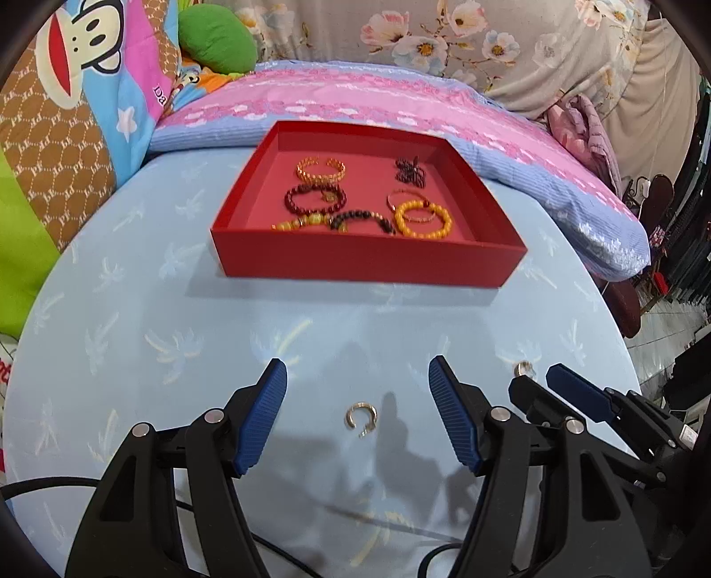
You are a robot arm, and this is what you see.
The photo places the bench at (x=133, y=337) at a depth of 15.4 cm.
From the viewpoint of this photo, point (x=545, y=224) is 32.9 cm away.
Measured from the camera, the red tray at (x=365, y=264) is 19.5 cm away.
From where the picture was taken, point (x=383, y=476) is about 12.9 cm away.
Of point (x=535, y=351) and point (x=328, y=54), the one with the larger depth is point (x=328, y=54).
In this image, the depth of point (x=319, y=79) is roughly 60.6 cm.
From where the picture was taken, point (x=440, y=258) is about 19.3 cm away.
The scene depth at point (x=279, y=287) is 20.1 cm.
